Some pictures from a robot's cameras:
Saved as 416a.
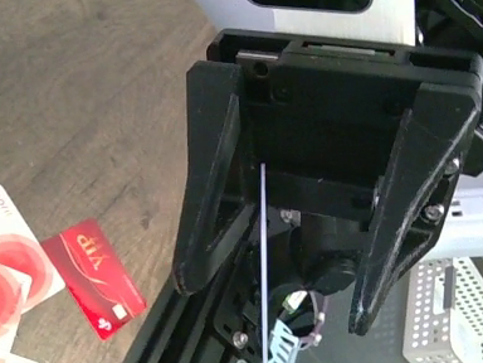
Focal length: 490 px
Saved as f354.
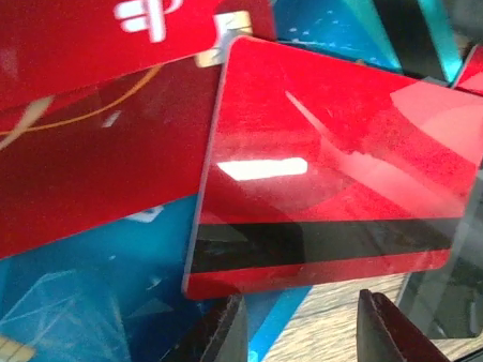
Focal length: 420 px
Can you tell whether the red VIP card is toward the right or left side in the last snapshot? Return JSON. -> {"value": "right"}
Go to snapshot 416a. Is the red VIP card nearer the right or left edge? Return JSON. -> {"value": "left"}
